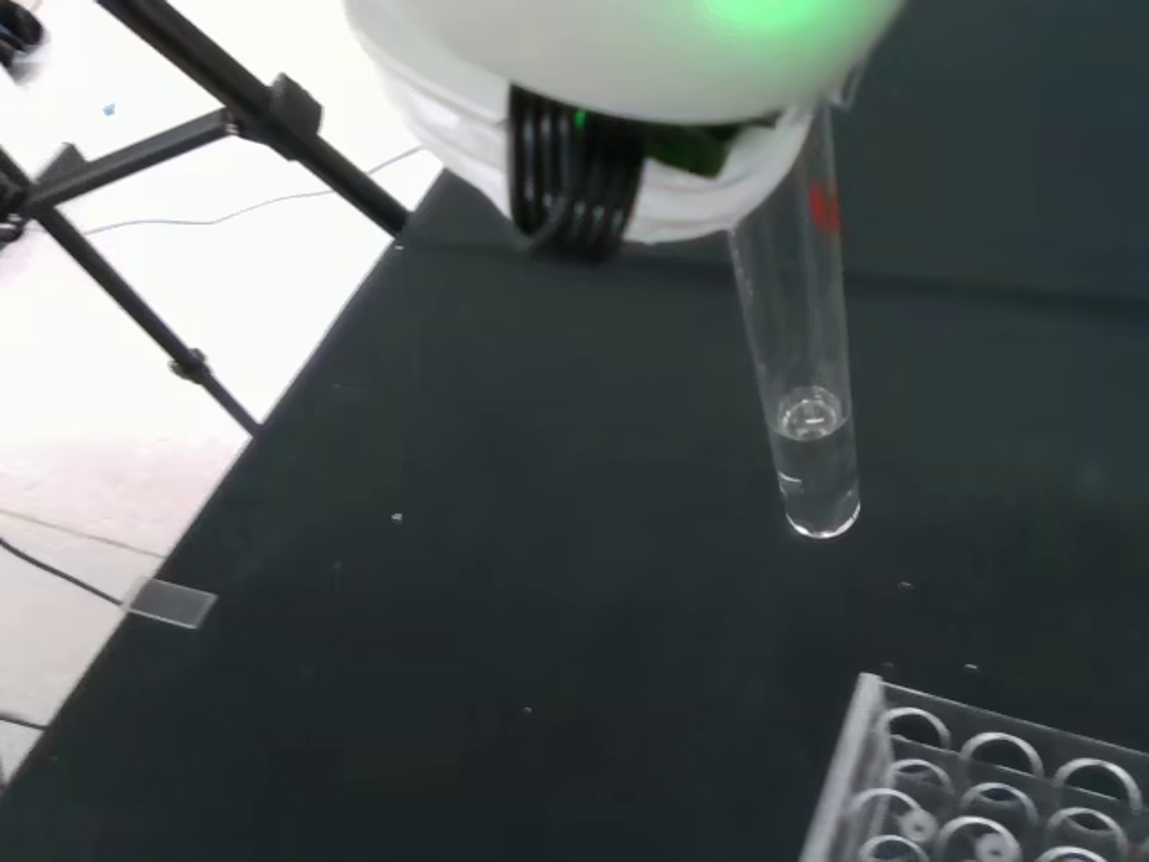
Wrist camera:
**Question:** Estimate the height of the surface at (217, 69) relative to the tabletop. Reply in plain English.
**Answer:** It's 110 millimeters up.

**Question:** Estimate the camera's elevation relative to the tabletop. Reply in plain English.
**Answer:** It's 375 millimeters up.

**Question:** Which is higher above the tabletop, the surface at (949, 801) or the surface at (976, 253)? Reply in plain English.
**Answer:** The surface at (949, 801) is higher.

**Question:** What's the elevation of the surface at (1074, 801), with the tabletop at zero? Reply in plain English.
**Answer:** It's 48 millimeters up.

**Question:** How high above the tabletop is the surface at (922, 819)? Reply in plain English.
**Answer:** It's 24 millimeters up.

